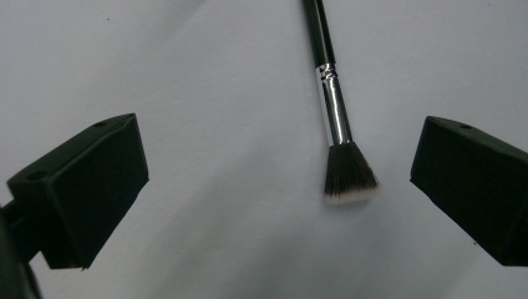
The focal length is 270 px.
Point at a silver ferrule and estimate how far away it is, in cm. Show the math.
Location: (334, 111)
Edge pixels: (323, 106), (343, 102)
Span in pixels = √((343 − 323)² + (106 − 102)²) = 20 px
True span ≈ 1.1 cm
Distance from the camera = focal length × true span / span in pixels = 270 × 1.1 / 20 = 14.8 cm
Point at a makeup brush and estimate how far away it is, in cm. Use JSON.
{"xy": [350, 185], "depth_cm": 13.7}
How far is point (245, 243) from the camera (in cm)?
15.2
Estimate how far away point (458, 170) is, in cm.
7.2
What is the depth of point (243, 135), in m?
0.159
